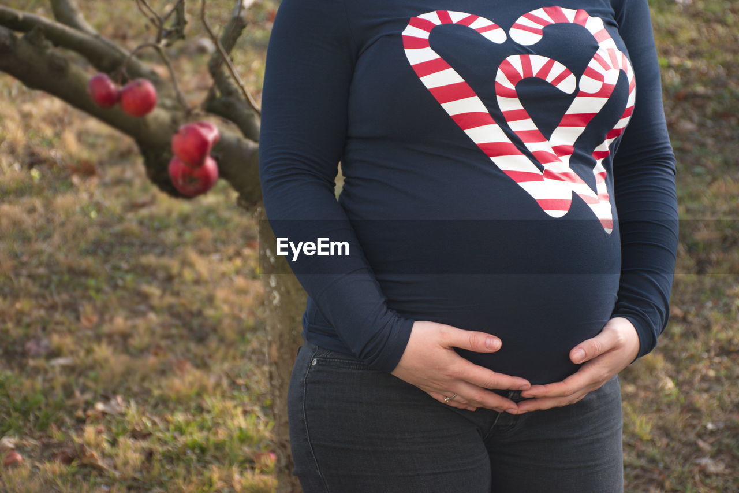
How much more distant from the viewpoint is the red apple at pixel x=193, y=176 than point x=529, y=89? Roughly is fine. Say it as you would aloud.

Fifty centimetres.

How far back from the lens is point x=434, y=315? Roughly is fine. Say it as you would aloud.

Eighty-eight centimetres.

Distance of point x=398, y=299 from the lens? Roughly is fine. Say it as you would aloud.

Eighty-nine centimetres.

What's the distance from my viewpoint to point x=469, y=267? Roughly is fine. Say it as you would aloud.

Eighty-eight centimetres.

